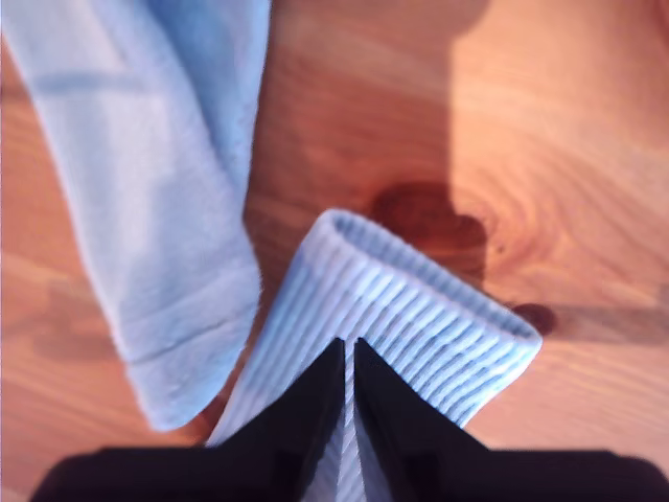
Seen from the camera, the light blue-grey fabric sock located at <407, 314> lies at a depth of 12.8 cm.
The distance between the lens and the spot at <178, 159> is 11.4 cm.
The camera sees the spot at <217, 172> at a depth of 11.6 cm.
